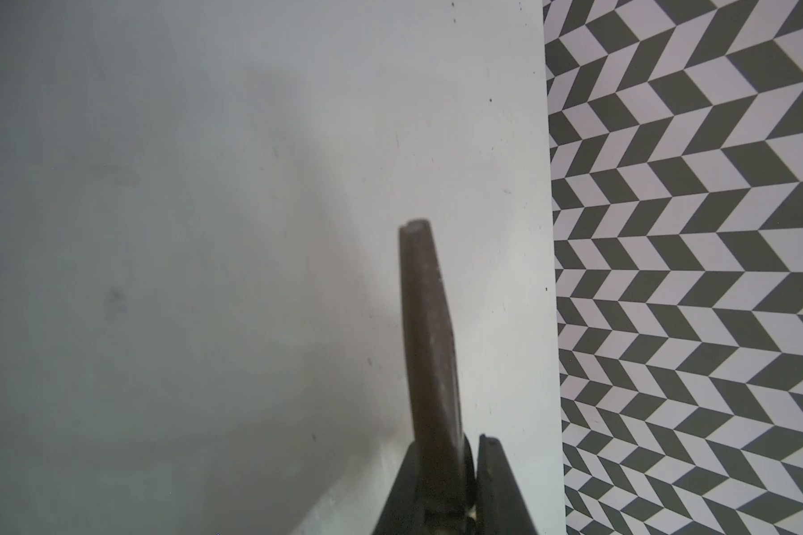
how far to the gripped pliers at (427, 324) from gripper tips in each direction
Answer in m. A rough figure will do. left by 0.01 m, up by 0.05 m, back by 0.01 m
